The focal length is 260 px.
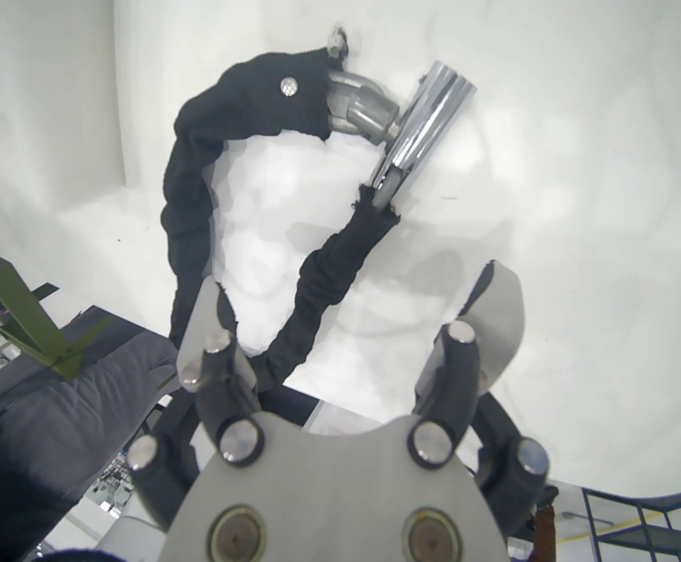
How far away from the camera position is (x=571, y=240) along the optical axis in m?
0.11

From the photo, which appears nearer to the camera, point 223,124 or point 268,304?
point 223,124

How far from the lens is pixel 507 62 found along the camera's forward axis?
87 mm

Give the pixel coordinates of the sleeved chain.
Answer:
[183, 175]

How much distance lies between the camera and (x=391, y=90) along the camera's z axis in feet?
0.33

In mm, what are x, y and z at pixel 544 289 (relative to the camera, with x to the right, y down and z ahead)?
(107, 10, 131)

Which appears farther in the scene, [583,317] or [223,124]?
[583,317]

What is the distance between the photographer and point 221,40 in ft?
0.35

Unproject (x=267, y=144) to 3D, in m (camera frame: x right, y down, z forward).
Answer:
(-0.037, -0.065, 0.129)

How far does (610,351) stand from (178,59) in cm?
28.2

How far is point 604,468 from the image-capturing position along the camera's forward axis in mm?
199

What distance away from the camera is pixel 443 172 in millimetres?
114

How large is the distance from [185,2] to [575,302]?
23.8 cm

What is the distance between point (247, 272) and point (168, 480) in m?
0.14

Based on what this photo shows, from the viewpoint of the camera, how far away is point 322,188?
0.441ft

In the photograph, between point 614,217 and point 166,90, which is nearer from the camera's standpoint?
point 614,217

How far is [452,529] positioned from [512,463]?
3.2cm

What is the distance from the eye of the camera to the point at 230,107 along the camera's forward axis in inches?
4.15
